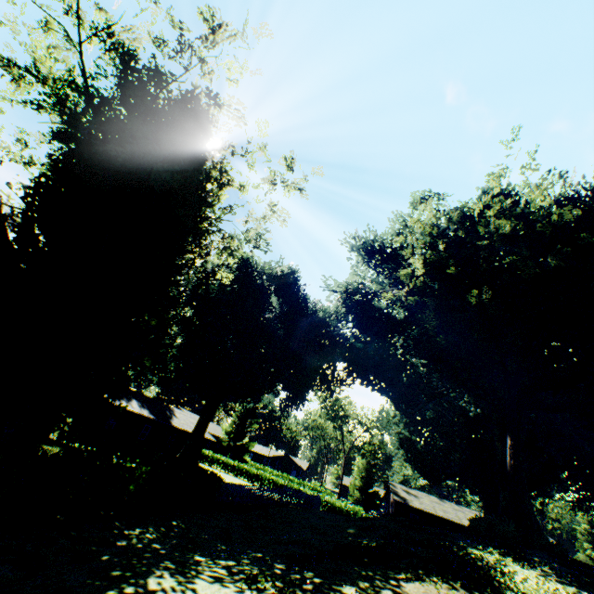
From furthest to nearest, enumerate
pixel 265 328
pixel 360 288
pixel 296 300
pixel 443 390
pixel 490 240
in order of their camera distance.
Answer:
pixel 265 328 > pixel 296 300 > pixel 360 288 > pixel 443 390 > pixel 490 240

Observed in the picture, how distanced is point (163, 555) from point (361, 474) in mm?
64563

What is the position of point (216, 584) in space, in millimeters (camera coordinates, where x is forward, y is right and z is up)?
(7723, -2088, -7469)

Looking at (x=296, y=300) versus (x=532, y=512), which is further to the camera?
(x=296, y=300)

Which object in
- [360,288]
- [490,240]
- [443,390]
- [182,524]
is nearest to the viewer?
[182,524]

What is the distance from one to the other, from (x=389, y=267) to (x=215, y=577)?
29.2 metres

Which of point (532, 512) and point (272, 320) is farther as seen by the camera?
point (272, 320)

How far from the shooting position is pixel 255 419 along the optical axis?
220 feet

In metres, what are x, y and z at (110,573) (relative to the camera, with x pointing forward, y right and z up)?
(7.36, -4.61, -6.84)

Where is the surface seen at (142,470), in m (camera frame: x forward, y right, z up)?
(13.17, -6.85, -7.68)

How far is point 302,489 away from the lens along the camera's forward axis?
43.2m

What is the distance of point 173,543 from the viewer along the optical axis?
11031mm

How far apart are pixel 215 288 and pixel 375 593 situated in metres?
31.0

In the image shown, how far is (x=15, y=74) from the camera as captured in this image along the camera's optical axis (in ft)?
44.3

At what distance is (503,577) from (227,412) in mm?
34936

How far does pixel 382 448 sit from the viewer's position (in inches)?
2232

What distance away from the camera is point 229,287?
36625 mm

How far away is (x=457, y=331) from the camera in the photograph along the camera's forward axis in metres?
22.5

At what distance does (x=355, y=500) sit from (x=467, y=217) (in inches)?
2355

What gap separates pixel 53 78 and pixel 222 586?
1842 centimetres

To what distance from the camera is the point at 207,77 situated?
13078mm

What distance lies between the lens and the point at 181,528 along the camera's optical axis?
13367 mm

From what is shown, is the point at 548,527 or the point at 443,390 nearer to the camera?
the point at 443,390
